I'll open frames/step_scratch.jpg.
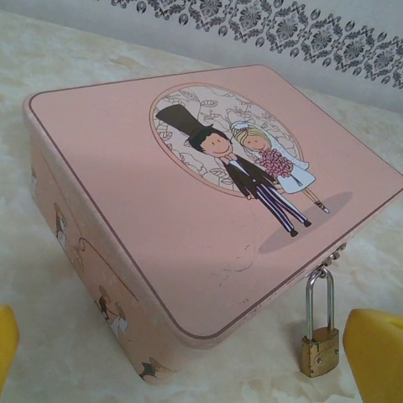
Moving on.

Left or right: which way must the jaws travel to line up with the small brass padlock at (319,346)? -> right
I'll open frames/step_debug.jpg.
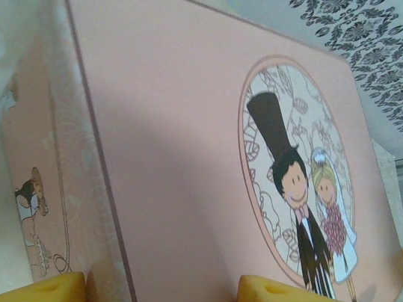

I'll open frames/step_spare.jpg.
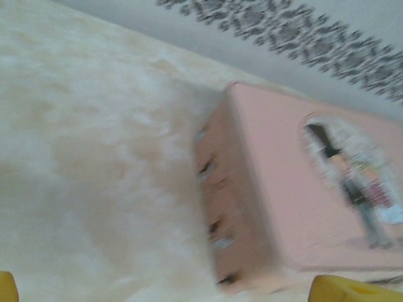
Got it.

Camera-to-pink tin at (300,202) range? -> 0.22 m
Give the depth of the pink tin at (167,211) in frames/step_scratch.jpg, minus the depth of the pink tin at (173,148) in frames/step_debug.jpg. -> 0.08 m
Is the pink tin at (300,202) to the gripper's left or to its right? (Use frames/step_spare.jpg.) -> right
